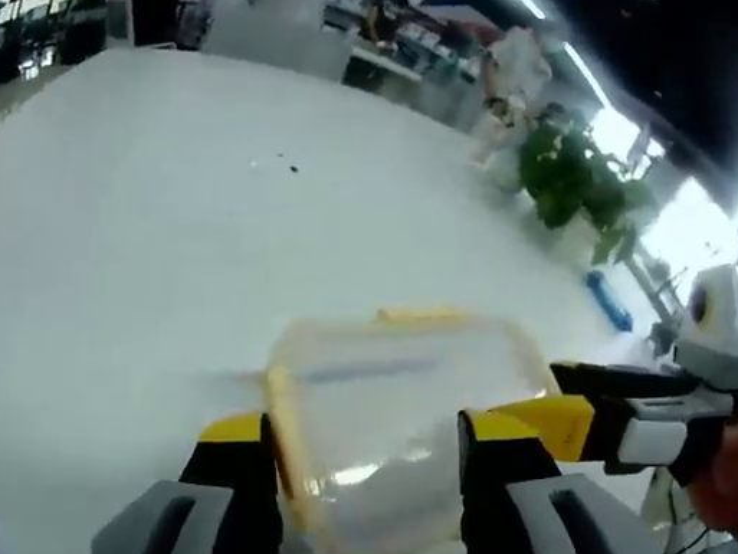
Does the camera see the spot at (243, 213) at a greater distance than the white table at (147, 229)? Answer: Yes
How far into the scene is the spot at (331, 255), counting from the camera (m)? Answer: 0.269 meters
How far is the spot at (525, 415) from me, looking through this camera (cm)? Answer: 11.6 centimeters
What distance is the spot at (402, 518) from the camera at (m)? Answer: 0.133 meters
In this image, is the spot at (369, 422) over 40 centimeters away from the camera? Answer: No
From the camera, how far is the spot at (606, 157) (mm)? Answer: 471 millimeters
